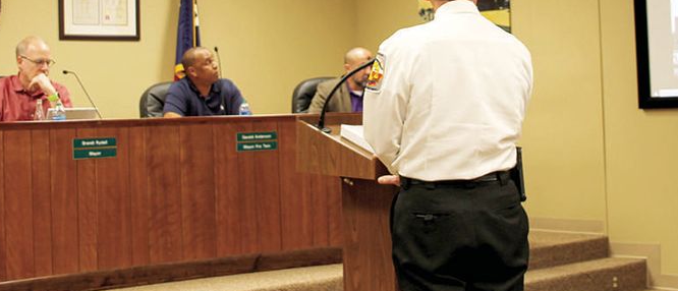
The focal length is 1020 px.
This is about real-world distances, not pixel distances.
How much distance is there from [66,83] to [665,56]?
4.12 m

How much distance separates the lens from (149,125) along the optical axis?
5253 millimetres

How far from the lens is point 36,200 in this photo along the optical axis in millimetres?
4905

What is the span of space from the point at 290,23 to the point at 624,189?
10.1 ft

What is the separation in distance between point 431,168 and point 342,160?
1.28ft

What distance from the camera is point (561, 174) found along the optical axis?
725cm

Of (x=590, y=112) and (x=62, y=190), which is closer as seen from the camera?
(x=62, y=190)

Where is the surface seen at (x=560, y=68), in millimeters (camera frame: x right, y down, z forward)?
(1578, -548, 7199)

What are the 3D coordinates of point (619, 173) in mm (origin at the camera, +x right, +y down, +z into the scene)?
(1918, 192, 6905)

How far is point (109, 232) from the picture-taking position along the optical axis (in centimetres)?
512

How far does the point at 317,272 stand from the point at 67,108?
1.69 metres

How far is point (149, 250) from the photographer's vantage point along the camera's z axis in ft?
17.2

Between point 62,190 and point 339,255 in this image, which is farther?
point 339,255

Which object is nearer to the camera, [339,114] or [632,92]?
[339,114]

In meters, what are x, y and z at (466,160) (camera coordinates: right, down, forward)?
(0.33, 0.04, 2.61)

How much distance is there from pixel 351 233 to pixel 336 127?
491 mm

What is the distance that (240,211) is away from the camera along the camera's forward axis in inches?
216

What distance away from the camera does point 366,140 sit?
9.20 feet

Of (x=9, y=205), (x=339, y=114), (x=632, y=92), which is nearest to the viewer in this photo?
(x=9, y=205)

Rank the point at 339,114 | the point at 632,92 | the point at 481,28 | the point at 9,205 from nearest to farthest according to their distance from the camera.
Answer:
the point at 481,28, the point at 9,205, the point at 339,114, the point at 632,92

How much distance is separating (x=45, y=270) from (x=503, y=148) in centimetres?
300

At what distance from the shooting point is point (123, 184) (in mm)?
5171

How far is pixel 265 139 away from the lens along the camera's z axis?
220 inches
